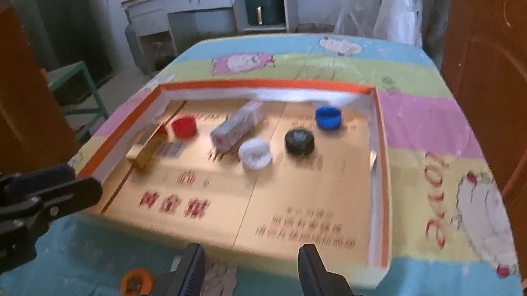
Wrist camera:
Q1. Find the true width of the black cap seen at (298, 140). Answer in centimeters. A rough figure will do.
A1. Roughly 3 cm.

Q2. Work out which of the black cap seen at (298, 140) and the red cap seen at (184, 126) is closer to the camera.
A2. That would be the black cap.

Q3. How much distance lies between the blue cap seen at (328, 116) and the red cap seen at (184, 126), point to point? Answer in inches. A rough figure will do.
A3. The distance is about 7 in.

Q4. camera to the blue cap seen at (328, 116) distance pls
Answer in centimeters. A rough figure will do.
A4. About 29 cm from the camera.

